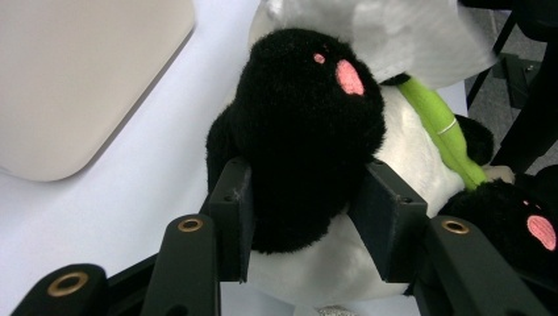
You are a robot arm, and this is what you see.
Prompt: how far is it point (221, 145) to point (88, 19)
I need it in m. Just the number.
Response: 0.171

Prompt: For this image, determine the depth of point (88, 19). I need it in m. Just the number.
Response: 0.199

Prompt: I'm wondering how far point (78, 194) is from point (303, 141). I need it in m. Just the number.
Response: 0.216

Prompt: What's the camera depth reading for point (369, 223)? I need it in m. Just the number.
Response: 0.088

Prompt: Which one is less deep in the scene, point (78, 194) or point (221, 145)?
Response: point (221, 145)

Prompt: Is it more than 2.3 meters from the camera to point (487, 108)? (Y/N)
Response: N

Prompt: Could you estimate how far point (29, 149) is from the camera? I need it in m. Just the number.
Response: 0.191

Prompt: How far from point (29, 149) is point (487, 108)? I need it in m. Just the number.
Response: 1.363

